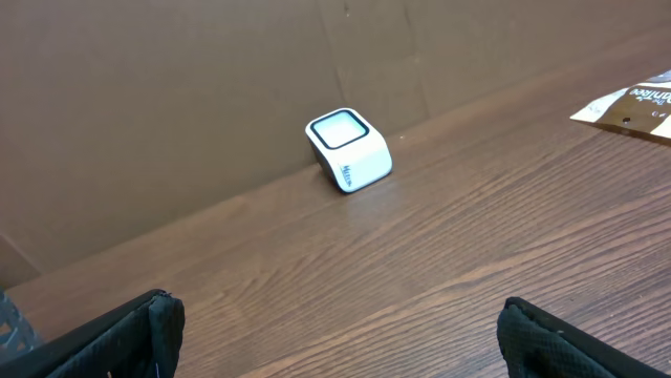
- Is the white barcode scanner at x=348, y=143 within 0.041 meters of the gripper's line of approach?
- no
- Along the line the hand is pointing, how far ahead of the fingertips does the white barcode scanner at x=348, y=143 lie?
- 40.2 centimeters
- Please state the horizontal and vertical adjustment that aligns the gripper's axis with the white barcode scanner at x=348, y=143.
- 1.7 centimeters right, 8.4 centimeters down
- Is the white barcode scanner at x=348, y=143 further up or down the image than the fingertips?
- up
